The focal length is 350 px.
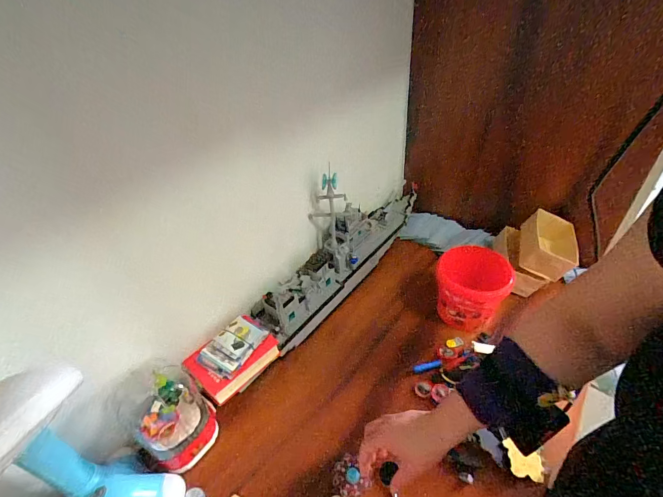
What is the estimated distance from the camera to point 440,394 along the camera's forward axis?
1.933 ft

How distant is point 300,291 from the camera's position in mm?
673

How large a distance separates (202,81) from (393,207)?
0.542 m

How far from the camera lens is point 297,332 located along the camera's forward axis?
2.200 ft

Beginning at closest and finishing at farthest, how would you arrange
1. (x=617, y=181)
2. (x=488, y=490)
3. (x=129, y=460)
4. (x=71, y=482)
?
(x=71, y=482) → (x=488, y=490) → (x=129, y=460) → (x=617, y=181)

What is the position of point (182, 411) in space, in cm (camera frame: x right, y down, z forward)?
(-22.9, 24.9, 54.1)

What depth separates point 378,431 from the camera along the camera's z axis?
0.480m

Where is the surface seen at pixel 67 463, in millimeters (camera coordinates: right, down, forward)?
(-324, 264, 433)

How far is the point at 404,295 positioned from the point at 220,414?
44.1cm

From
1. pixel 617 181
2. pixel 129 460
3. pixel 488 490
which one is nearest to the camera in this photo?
pixel 488 490

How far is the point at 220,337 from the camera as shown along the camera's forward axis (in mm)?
599

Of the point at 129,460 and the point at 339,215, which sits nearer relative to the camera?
the point at 129,460

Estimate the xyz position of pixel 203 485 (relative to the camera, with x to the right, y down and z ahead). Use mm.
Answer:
(-191, 353, 526)

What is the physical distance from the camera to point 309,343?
0.684 m

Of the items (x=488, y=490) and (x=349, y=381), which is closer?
(x=488, y=490)

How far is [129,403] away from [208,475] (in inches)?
6.34

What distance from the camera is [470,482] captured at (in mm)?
500

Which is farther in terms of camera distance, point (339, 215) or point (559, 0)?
point (339, 215)

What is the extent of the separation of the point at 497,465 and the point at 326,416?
26.2 centimetres

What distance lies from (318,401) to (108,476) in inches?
12.21

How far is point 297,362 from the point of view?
2.142 feet

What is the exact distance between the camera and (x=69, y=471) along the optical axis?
43.8cm

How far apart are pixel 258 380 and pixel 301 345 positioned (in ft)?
0.334
